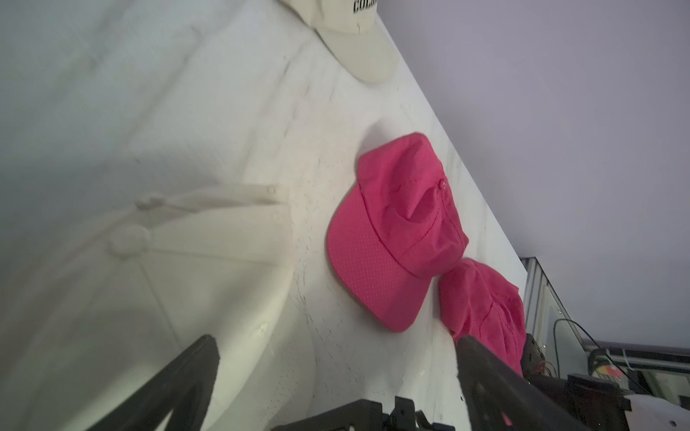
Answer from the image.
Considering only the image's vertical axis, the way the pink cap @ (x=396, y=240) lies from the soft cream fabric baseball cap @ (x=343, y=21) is down.
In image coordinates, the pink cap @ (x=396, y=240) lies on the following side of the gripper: right.
